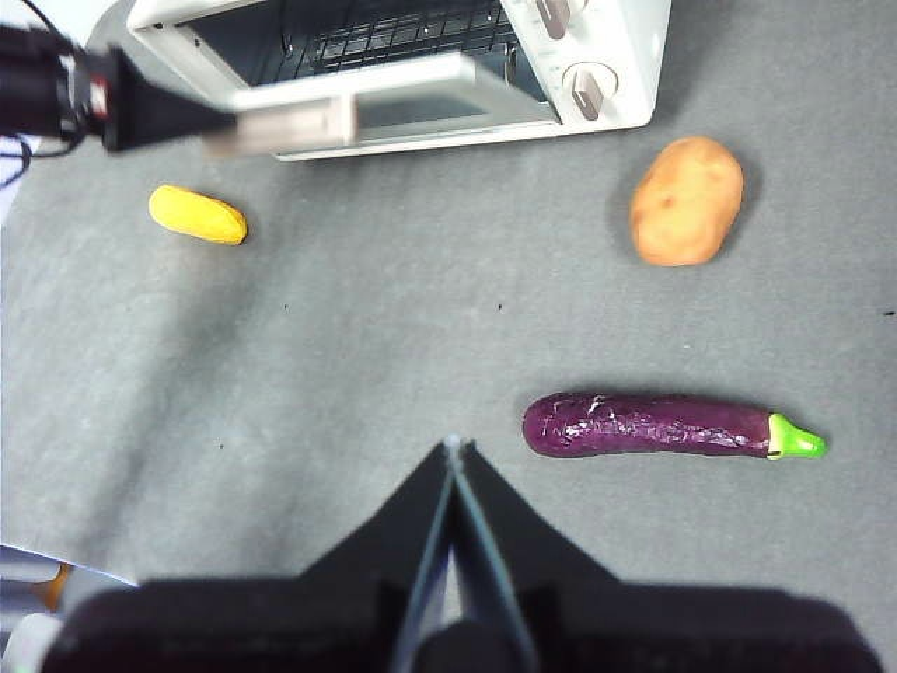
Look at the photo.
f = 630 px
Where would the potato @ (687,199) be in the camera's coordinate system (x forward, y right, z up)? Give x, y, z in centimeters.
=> (39.5, 14.2, 8.4)
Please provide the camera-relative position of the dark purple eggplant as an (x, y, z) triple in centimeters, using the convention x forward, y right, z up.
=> (39.1, 6.7, -5.5)
